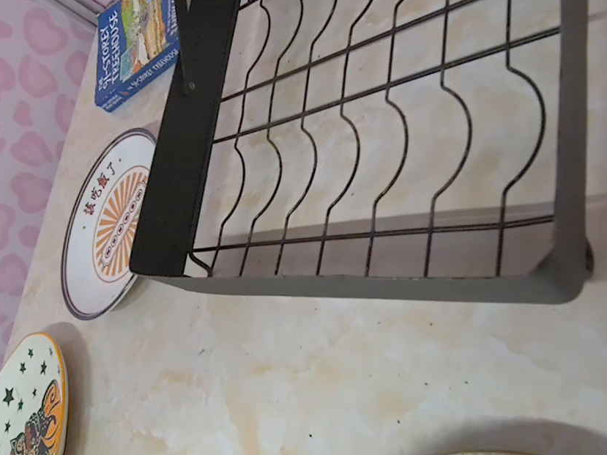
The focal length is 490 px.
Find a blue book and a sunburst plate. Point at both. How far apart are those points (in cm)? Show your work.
Blue book: pixel (138, 32), depth: about 60.6 cm
Sunburst plate: pixel (104, 223), depth: about 56.8 cm
Gap across the image: about 22.3 cm
Depth gap = 60.6 - 56.8 = 3.8 cm
Straight-line distance = sqrt(gap across the image^2 + depth gap^2) = sqrt(22.3^2 + 3.8^2) = 22.6 cm
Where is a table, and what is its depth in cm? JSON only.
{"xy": [332, 376], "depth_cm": 30.1}
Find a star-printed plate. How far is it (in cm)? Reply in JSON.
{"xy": [28, 412], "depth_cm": 56.2}
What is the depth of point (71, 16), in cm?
85.5
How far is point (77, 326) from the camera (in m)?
0.556
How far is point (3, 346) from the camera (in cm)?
76.5
